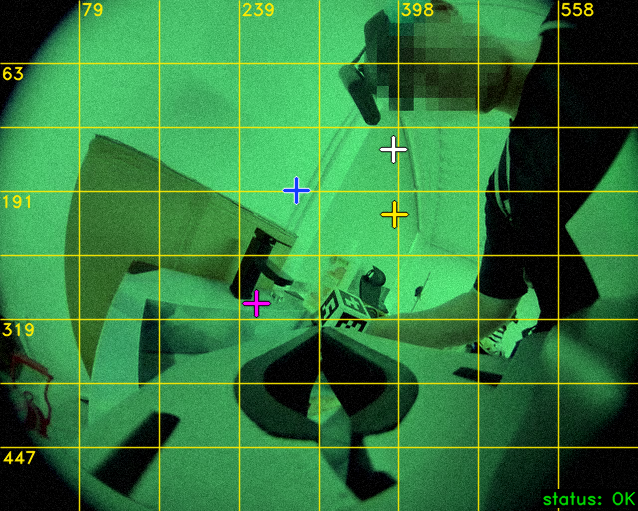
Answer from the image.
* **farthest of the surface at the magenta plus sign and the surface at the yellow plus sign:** surface at the yellow plus sign
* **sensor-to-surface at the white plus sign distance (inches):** 54
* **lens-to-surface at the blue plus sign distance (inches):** 19
